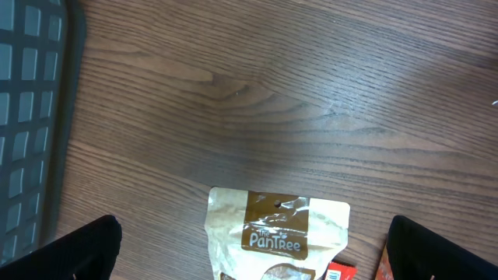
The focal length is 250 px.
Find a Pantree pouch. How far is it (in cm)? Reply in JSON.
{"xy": [277, 233], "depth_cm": 27.1}
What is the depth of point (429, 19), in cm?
23.9
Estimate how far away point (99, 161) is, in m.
0.300
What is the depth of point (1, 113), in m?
0.194
